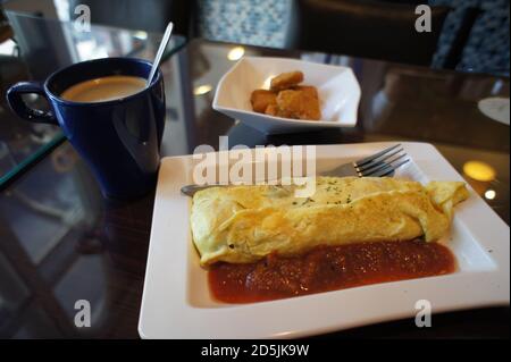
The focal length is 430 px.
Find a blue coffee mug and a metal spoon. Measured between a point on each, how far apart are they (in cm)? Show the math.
Blue coffee mug: at (106, 123), depth ≈ 28.9 cm
Metal spoon: at (160, 51), depth ≈ 30.2 cm
Offset across the image ≈ 6.2 cm
Depth offset = 30.2 - 28.9 = 1.3 cm
Distance = √(offset across the image² + depth offset²) = √(6.2² + 1.3²) = 6.3 cm
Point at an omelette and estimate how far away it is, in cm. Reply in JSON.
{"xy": [318, 216], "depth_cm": 29.7}
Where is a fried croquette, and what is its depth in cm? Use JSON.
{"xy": [286, 81], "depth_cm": 43.9}
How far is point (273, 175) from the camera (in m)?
0.352
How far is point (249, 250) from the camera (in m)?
0.292
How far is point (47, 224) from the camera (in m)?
0.325
